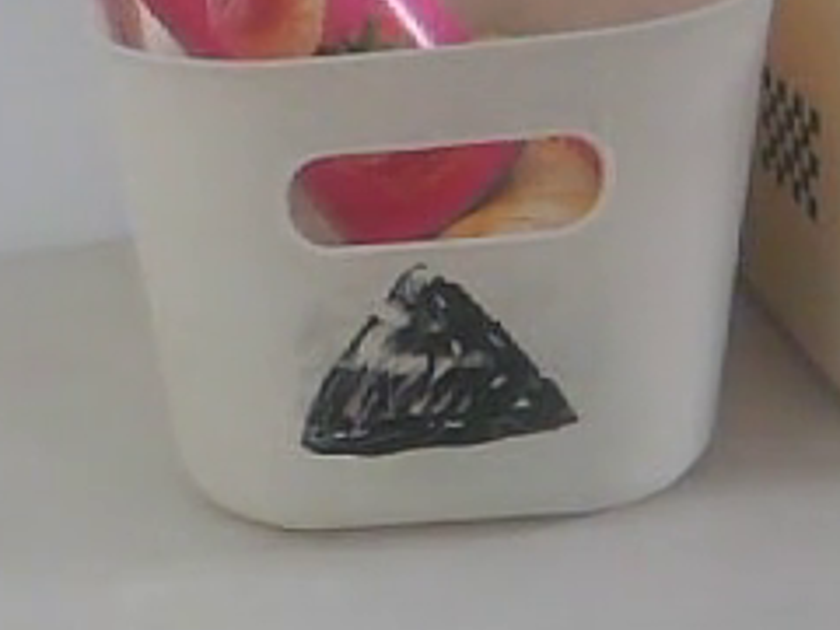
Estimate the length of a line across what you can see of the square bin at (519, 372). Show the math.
Actual span ~ 15.7 cm
Edges: (127, 197), (751, 149)
Span in the image = sqrt((751 - 127)**2 + (197 - 149)**2) = 626 px
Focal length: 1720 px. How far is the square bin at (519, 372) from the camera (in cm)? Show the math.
Depth = focal length * actual span / span in the image = 1720 * 15.7 / 626 = 43.1 cm
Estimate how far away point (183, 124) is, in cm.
41.5
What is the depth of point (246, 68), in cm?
40.0
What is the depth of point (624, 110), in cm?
40.4
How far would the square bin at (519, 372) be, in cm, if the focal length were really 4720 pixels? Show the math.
Depth = focal length * actual span / span in the image = 4720 * 15.7 / 626 = 118.4 cm
